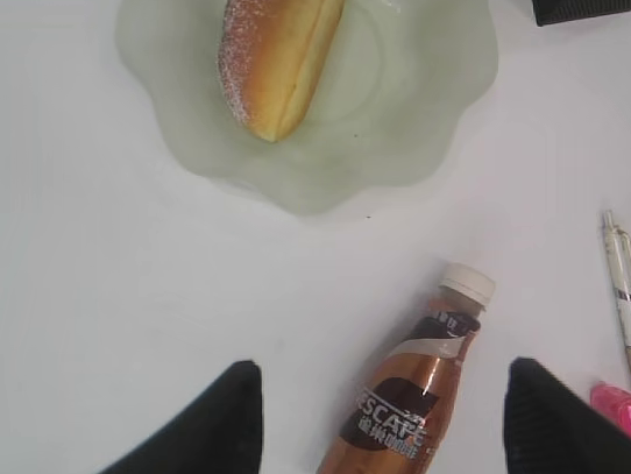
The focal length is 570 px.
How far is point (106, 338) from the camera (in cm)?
36.5
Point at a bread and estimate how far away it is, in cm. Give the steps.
Position in the image: (277, 30)
Edge pixels: (222, 39), (321, 70)
Size in the image = √((321 - 222)² + (70 - 39)²) = 104 px
Real size ≈ 5.8 cm
Distance = focal length · real size / size in the image = 570 · 5.8 / 104 = 31.8 cm
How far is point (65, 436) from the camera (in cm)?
36.1
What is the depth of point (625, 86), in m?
0.407
